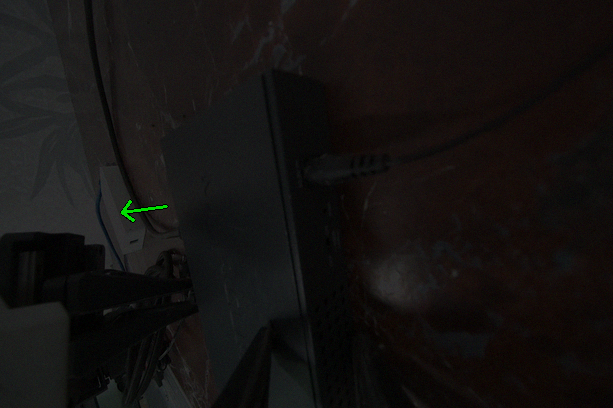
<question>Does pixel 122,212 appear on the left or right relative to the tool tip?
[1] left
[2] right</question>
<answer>1</answer>
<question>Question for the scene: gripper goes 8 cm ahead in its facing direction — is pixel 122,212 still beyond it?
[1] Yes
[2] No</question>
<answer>1</answer>
